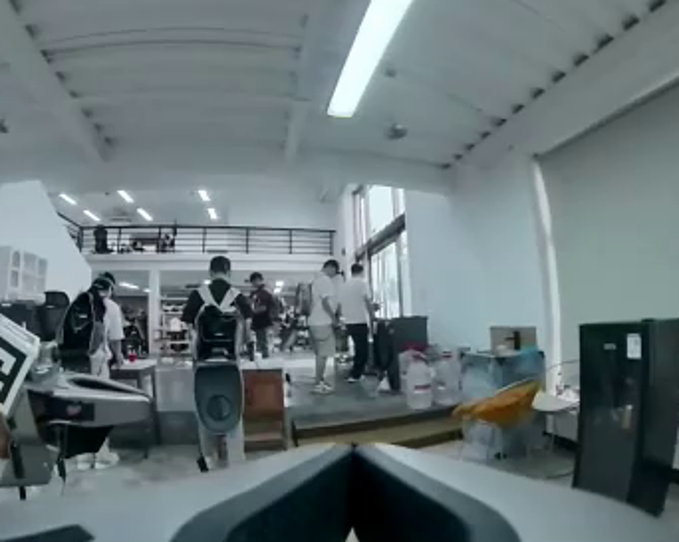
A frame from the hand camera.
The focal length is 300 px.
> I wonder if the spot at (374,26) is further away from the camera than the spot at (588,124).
No
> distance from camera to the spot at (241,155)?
3.01 m from the camera.
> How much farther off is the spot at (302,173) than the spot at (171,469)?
By about 1.21 m.
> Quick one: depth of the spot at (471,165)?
It's 3.19 m away.
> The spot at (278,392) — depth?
I'd estimate 2.45 m.
